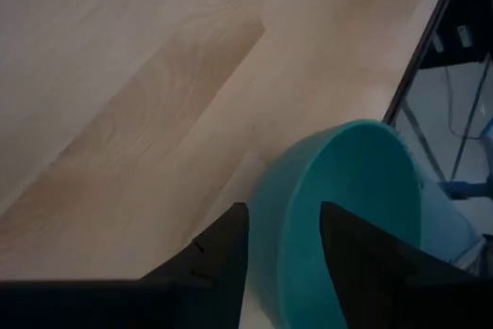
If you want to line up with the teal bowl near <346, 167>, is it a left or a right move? Going by the photo, right.
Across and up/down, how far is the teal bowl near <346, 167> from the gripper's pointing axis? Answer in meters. You'd move 0.061 m right and 0.033 m down.
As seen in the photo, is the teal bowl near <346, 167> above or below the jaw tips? The teal bowl near <346, 167> appears above the jaw tips in the photo.
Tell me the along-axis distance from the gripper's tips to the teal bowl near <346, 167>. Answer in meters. Roughly 0.135 m ahead of the tips.
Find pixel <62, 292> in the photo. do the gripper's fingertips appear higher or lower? In the photo, the gripper's fingertips appear higher than pixel <62, 292>.
